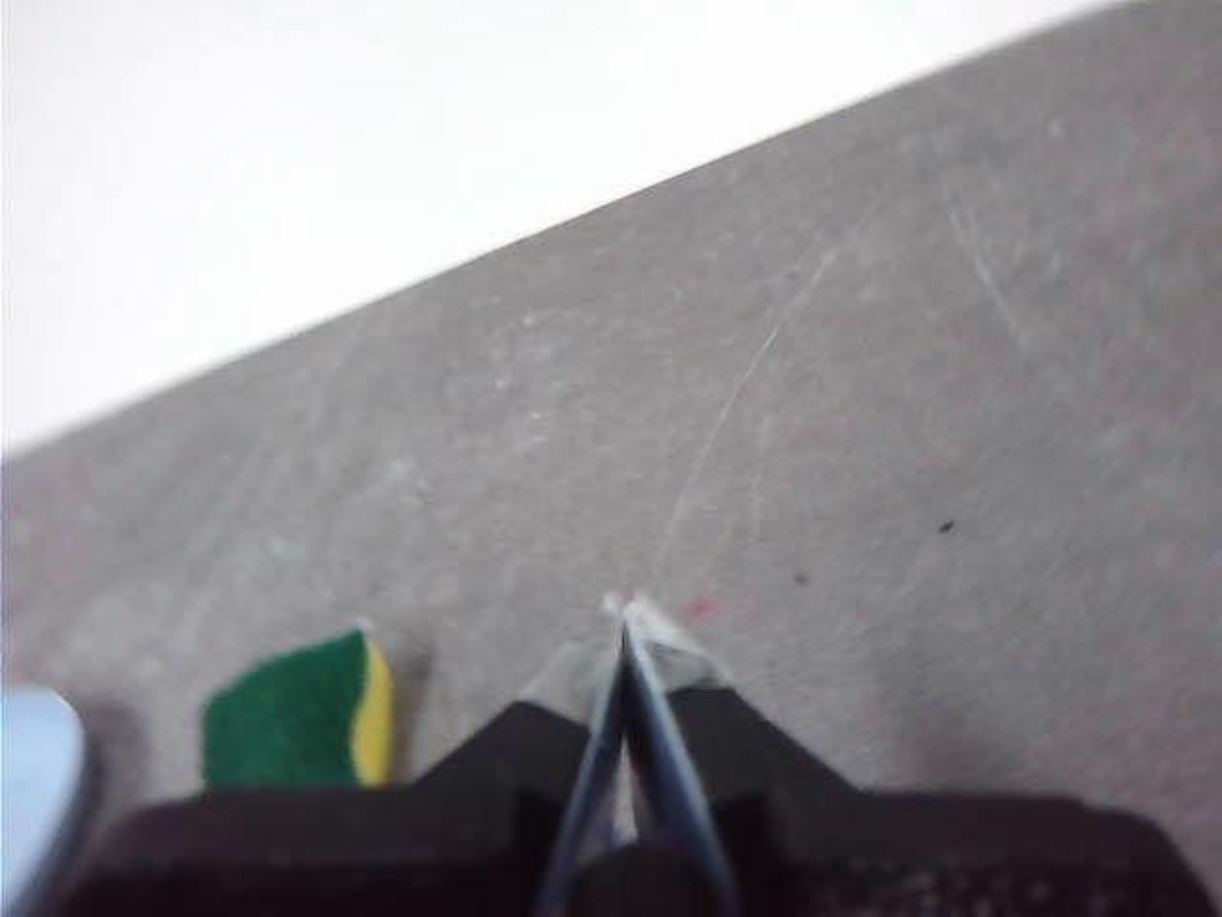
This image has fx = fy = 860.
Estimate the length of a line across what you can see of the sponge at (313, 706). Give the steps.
Real span ~ 7.3 cm
Edge pixels: (202, 708), (393, 706)
Span in the image = sqrt((393 - 202)**2 + (708 - 706)**2) = 191 px
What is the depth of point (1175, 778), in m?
0.20
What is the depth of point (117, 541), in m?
0.56
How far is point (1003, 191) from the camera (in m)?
0.48
